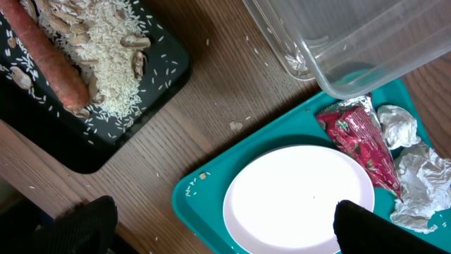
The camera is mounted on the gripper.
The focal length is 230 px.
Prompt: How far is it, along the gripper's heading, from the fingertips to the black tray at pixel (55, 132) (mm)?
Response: about 162mm

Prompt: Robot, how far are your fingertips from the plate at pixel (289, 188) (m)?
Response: about 0.218m

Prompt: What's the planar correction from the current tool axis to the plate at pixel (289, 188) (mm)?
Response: 81mm to the right, 126mm down

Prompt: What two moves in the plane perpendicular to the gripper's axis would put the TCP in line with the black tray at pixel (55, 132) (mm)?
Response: 198mm to the left, 49mm down

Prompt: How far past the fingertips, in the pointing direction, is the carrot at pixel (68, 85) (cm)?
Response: about 14.6cm

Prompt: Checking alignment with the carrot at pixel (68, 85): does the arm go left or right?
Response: left

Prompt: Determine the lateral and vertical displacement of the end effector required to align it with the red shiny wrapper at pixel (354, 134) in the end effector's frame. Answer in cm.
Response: 13.4cm to the right, 3.9cm down

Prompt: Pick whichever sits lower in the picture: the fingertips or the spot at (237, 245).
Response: the spot at (237, 245)

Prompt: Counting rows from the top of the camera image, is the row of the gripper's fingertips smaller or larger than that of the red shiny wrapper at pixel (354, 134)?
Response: larger

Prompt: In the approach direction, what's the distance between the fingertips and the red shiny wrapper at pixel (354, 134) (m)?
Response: about 0.140m

